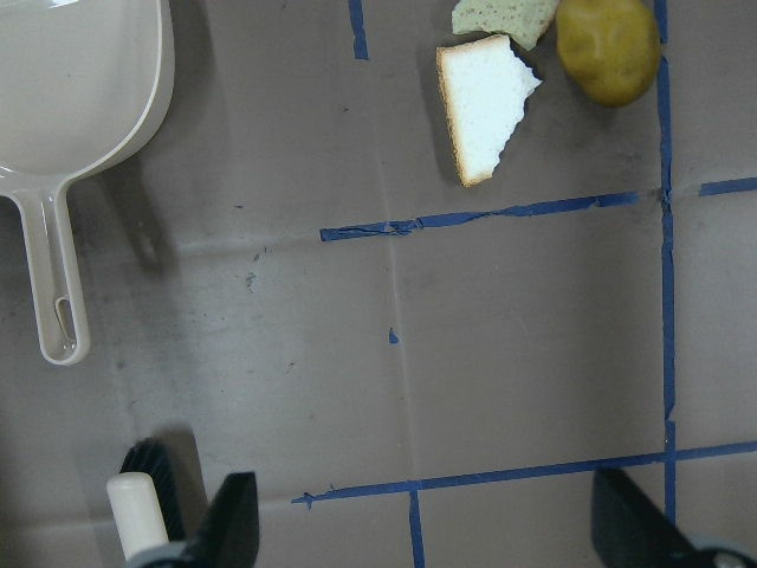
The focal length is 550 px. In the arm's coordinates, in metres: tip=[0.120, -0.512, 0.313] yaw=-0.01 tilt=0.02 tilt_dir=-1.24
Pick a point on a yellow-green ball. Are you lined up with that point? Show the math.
Yellow-green ball: at (607, 49)
Where the gripper would land: (395, 308)
Error right in the image ≈ 0.151 m
Error up in the image ≈ 0.190 m
Image right, in the arm's axes = (cos(yaw), sin(yaw)) = (cos(-0.01), sin(-0.01)) = (1.000, -0.010)
Image up, in the arm's axes = (-sin(yaw), cos(yaw)) = (0.010, 1.000)
Move = error right × image right + error up × image up = 0.151 × (1.000, -0.010) + 0.190 × (0.010, 1.000) = (0.153, 0.188) m
New position = tip + move = (0.120, -0.512) + (0.153, 0.188) = (0.273, -0.324) m
Length of the move = √(0.153² + 0.188²) = 0.242 m
Lined up (within 0.02 m)? 0.242 ≥ 0.02, so no
